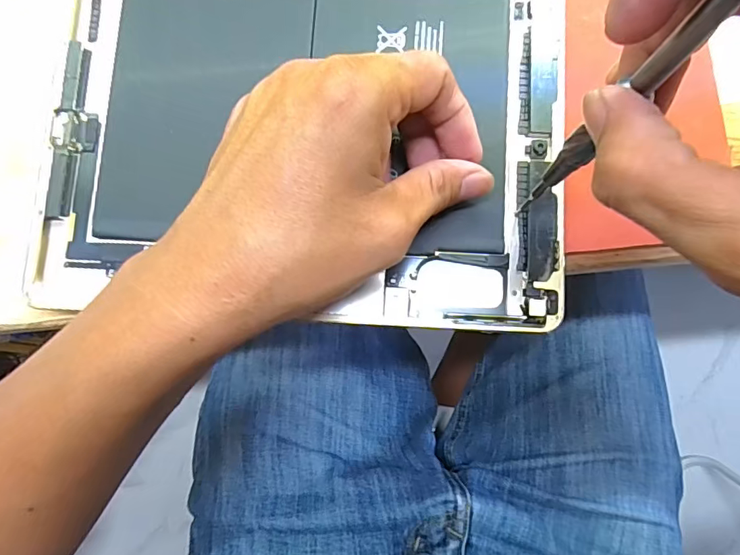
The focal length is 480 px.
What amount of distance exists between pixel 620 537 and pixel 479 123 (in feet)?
1.037

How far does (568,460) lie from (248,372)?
26.4cm

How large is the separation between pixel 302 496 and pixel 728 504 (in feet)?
3.018

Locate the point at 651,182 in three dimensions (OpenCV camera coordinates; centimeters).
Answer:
(6.5, -2.2, 10.8)

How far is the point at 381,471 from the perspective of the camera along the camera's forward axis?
14.31 inches

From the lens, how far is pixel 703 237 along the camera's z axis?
10.3 cm

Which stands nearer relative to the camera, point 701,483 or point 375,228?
point 375,228

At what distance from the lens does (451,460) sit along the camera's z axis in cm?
41.3

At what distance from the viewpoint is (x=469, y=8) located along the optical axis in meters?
0.227

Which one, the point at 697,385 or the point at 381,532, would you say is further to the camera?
the point at 697,385

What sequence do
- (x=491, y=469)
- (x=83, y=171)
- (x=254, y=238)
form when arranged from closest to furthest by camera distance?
1. (x=254, y=238)
2. (x=83, y=171)
3. (x=491, y=469)

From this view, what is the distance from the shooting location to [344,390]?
40.5 centimetres

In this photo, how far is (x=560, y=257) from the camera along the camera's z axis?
207 mm

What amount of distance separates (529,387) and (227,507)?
0.261 metres

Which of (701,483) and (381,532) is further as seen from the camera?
(701,483)

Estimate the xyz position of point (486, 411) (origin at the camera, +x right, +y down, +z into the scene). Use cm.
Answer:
(10.3, 11.9, 41.8)

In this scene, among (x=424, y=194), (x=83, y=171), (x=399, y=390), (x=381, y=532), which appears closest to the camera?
(x=424, y=194)

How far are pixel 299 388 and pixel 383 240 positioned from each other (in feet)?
0.870

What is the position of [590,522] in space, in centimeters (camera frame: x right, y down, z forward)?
(16.2, 18.0, 34.4)

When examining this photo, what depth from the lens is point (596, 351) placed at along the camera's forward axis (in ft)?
1.300

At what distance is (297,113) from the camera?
0.146 m

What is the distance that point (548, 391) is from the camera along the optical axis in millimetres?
394
